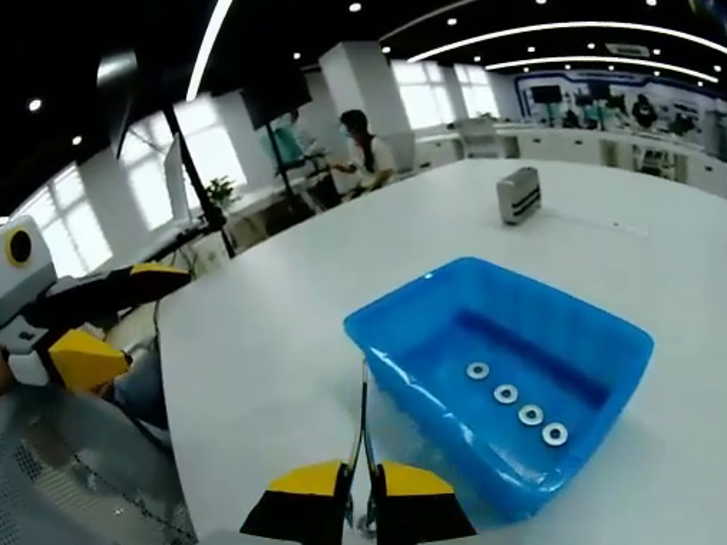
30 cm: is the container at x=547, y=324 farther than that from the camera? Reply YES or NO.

NO

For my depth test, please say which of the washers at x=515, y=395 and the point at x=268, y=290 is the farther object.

The point at x=268, y=290, it's more distant.

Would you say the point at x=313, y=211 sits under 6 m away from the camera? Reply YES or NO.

YES

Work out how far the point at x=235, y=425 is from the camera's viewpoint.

Depth: 20.7 cm.

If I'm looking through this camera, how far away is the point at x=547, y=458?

The camera is 11.8 cm from the point at x=547, y=458.

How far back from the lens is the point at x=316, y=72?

About 419.0 cm.

